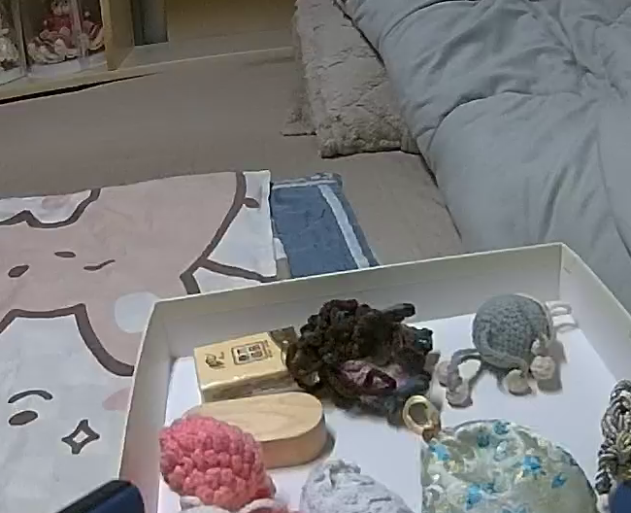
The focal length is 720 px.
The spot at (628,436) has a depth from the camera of 13.7 in.
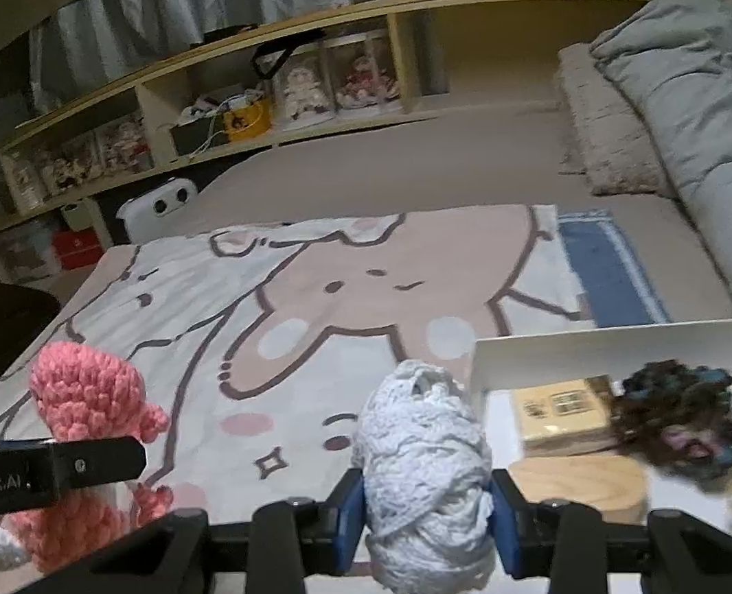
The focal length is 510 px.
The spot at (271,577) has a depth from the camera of 2.5 in.
